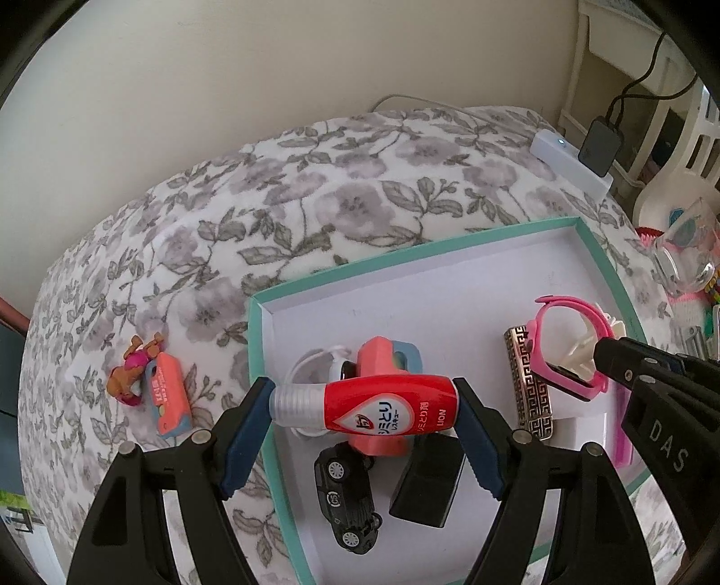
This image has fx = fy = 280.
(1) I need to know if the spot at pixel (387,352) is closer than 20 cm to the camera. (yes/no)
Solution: Yes.
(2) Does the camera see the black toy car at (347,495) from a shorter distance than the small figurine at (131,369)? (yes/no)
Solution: Yes.
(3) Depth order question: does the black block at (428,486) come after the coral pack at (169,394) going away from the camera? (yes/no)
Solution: No.
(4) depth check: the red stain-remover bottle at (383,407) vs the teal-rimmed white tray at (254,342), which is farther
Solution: The teal-rimmed white tray.
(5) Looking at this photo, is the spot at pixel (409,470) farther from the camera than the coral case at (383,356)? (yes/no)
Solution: No.
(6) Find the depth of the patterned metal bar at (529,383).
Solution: About 153 mm.
